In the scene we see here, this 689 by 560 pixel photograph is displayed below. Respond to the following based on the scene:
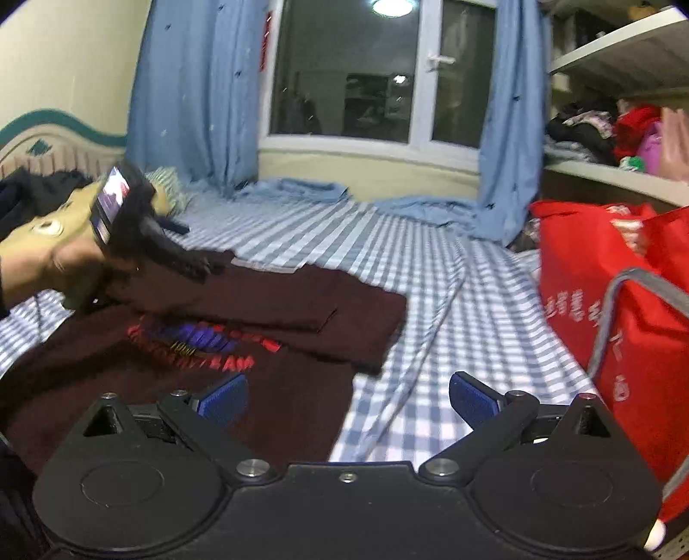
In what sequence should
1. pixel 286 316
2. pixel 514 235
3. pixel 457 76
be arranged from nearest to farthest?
pixel 286 316 < pixel 514 235 < pixel 457 76

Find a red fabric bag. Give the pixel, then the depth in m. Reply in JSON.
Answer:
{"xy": [612, 310], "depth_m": 0.352}

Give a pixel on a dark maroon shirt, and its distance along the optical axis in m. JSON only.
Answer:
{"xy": [276, 336], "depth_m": 0.470}

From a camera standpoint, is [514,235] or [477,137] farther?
[477,137]

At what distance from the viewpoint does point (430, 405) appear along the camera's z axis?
388mm

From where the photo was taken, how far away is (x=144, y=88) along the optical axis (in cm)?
132.9

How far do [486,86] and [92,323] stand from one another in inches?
70.07

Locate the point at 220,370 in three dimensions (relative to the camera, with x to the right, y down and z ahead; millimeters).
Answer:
(-173, 97, 397)

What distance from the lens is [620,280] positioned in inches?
12.97

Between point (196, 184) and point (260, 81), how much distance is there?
2.225ft

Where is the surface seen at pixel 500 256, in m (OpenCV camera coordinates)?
(0.488, -0.132, 0.961)

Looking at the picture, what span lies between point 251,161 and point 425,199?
2.855 ft

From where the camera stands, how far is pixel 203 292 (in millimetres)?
532

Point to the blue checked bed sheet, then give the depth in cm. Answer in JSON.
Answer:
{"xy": [465, 328], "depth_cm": 56.5}

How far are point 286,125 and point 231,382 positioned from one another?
1.790m

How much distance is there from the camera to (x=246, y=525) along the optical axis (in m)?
0.040

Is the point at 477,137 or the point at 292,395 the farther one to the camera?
the point at 477,137

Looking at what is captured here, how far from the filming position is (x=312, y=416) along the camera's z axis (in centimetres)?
34.4

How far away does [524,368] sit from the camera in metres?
0.462

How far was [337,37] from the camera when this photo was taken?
131.4 centimetres
